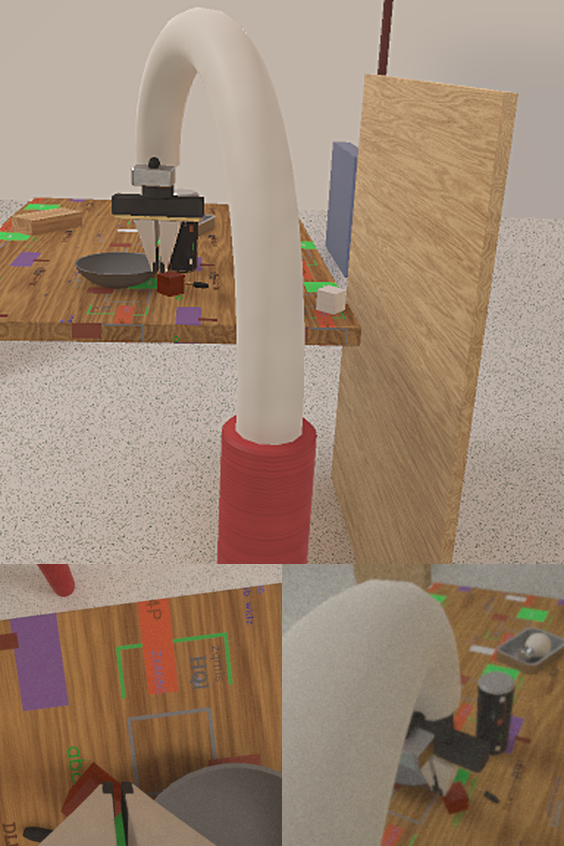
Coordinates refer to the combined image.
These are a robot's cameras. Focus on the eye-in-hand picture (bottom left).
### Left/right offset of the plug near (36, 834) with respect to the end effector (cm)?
5.7 centimetres left.

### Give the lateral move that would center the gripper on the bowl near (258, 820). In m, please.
0.107 metres right.

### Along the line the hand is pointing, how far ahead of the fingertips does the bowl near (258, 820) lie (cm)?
3.1 centimetres.

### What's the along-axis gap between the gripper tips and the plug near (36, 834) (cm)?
3.1 centimetres.

